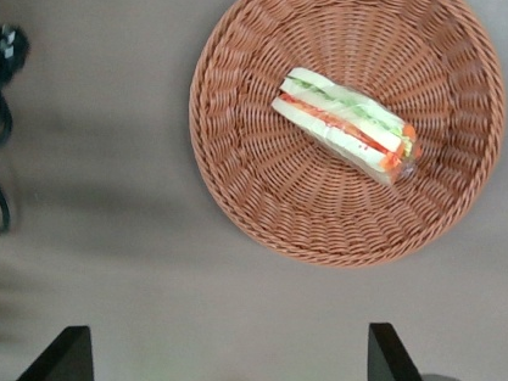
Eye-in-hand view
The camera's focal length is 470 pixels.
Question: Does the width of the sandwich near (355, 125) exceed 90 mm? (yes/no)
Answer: no

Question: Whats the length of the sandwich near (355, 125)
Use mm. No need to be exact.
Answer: 157 mm

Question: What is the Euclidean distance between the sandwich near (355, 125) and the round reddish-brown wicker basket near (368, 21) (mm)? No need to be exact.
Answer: 126 mm

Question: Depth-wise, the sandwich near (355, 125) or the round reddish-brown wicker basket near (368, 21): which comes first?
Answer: the sandwich

